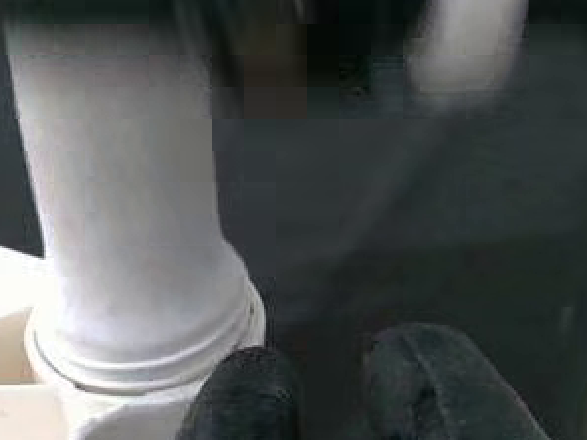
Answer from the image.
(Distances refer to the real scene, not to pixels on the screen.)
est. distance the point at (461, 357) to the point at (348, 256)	20.5 cm
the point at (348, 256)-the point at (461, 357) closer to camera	the point at (461, 357)
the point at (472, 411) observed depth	7.3 cm
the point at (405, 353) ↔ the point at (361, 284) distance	19.0 cm
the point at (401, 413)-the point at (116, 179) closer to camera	the point at (401, 413)
